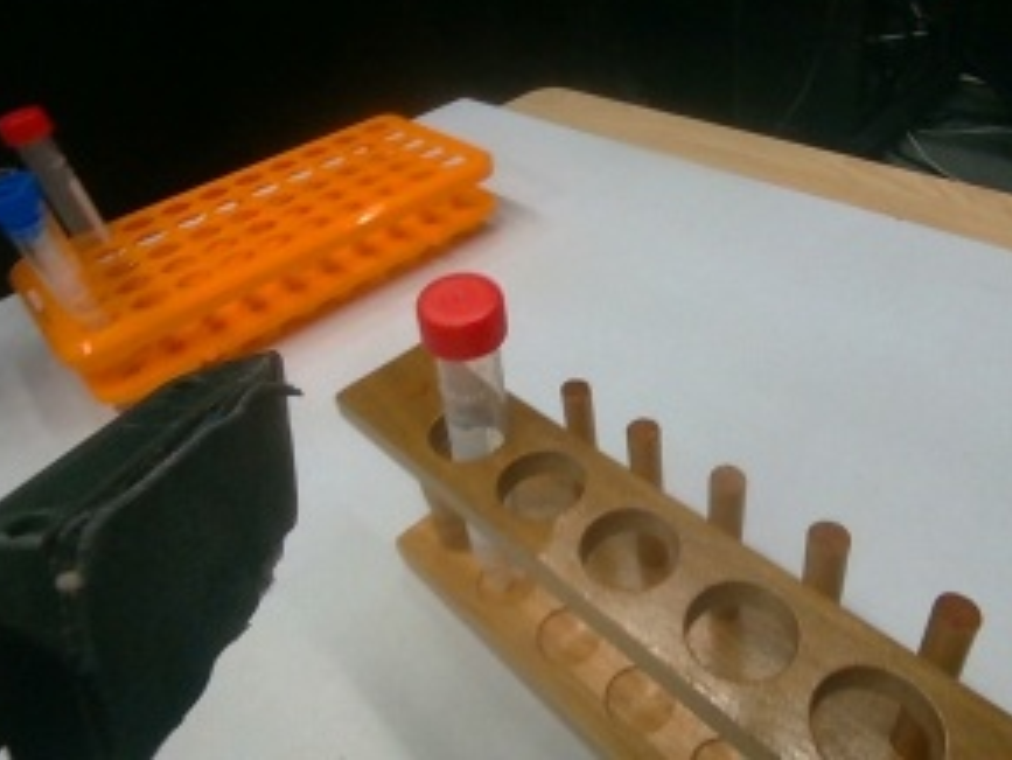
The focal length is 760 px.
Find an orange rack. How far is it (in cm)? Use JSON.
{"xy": [278, 218], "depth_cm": 41.1}
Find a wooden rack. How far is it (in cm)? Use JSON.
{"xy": [667, 604], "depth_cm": 15.9}
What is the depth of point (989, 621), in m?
0.24
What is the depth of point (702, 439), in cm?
31.2
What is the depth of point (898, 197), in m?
0.49
